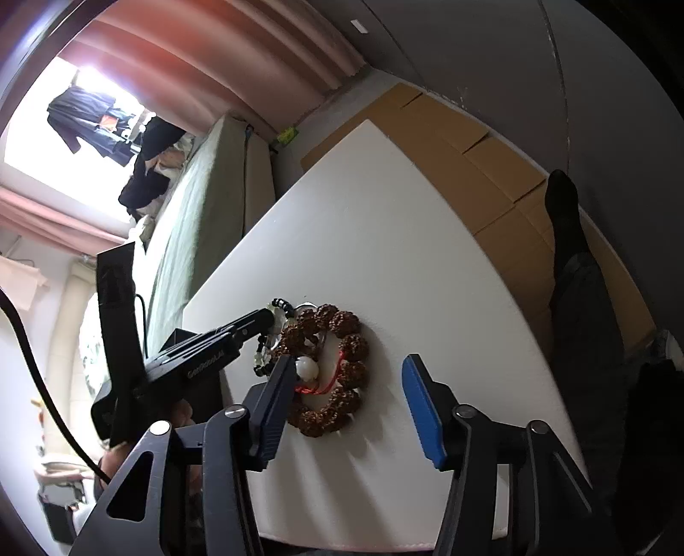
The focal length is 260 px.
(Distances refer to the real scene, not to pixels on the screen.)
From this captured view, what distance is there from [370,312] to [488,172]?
2.116 ft

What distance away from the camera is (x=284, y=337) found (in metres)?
0.19

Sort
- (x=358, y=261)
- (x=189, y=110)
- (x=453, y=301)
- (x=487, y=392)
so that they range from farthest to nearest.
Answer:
(x=189, y=110) → (x=358, y=261) → (x=453, y=301) → (x=487, y=392)

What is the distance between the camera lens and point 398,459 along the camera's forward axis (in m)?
0.13

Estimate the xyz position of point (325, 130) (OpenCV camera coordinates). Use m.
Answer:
(-0.107, -0.854, 1.179)

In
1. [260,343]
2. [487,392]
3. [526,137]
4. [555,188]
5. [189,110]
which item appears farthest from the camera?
[189,110]

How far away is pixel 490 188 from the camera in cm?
56.4

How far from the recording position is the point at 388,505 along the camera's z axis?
0.12 metres

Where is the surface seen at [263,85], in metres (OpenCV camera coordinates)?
(-0.448, -1.139, 1.048)

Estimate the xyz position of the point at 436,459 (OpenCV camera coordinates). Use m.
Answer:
(0.028, 0.051, 0.066)

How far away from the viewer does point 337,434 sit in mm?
157

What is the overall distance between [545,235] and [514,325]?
51.8 cm

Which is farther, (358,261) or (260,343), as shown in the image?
(260,343)

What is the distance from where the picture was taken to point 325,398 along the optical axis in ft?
0.55

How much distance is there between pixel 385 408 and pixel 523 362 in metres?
0.08

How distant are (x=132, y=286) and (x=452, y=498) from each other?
17.9 centimetres

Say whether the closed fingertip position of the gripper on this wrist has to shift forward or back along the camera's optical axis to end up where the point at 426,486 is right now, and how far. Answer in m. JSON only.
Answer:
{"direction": "back", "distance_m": 0.019}

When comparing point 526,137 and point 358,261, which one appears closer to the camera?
point 358,261

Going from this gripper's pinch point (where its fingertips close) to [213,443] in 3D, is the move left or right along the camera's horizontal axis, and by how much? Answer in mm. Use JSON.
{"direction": "left", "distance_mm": 39}

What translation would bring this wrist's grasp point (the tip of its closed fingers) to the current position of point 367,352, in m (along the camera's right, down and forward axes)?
(0.012, -0.001, 0.030)

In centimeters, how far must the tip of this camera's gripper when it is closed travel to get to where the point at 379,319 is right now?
4.6

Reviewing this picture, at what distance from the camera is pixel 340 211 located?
219 millimetres

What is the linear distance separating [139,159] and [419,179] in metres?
1.96

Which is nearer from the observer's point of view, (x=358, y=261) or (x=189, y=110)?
(x=358, y=261)

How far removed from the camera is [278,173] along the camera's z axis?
1323mm

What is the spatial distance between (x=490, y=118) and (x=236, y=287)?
79.7cm

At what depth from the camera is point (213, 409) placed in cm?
24.0
